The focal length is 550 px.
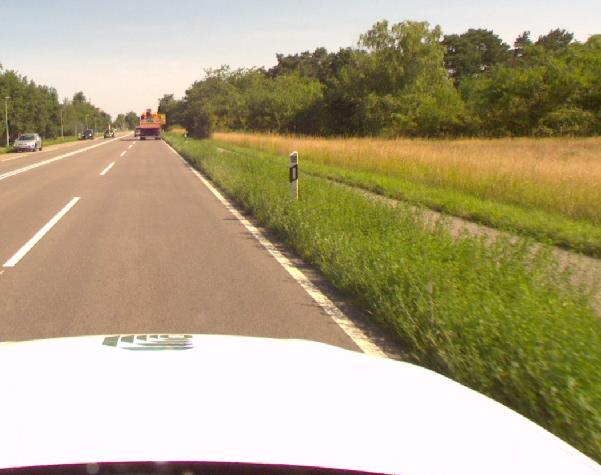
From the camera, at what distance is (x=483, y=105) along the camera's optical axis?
164 ft

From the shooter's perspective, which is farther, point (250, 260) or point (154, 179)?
point (154, 179)

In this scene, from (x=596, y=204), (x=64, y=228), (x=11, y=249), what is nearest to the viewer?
(x=11, y=249)

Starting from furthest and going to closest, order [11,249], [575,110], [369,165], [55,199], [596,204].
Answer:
1. [575,110]
2. [369,165]
3. [55,199]
4. [596,204]
5. [11,249]

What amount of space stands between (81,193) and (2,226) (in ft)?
14.7

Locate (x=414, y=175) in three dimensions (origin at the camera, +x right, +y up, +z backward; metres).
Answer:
(2.60, 1.54, -14.85)

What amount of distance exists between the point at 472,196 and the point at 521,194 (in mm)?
813

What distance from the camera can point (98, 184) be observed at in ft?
46.2

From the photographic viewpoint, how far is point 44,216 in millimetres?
9001

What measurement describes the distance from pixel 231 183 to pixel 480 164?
495cm

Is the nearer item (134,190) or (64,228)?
(64,228)

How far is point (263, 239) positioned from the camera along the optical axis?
775cm

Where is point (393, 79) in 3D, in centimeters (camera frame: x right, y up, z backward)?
(755, 1323, -4942)

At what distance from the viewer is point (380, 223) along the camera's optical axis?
763 cm

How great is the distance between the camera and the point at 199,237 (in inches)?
300

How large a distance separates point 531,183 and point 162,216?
6318mm

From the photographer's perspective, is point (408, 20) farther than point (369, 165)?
Yes

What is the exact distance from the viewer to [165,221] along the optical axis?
8.84m

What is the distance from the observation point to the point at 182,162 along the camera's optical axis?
2333cm

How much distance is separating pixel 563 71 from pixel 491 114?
4770 millimetres

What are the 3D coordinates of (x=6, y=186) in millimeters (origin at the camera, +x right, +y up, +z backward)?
(-7580, 1092, -13169)

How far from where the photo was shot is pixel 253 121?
55.3 metres

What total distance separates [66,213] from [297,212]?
4.35m
